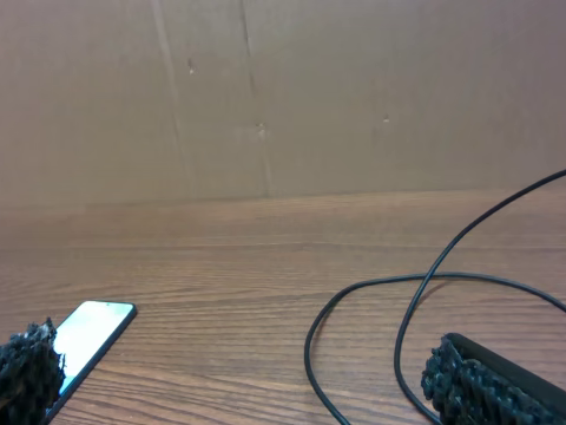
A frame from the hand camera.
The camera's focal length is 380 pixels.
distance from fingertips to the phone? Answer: Approximately 357mm.
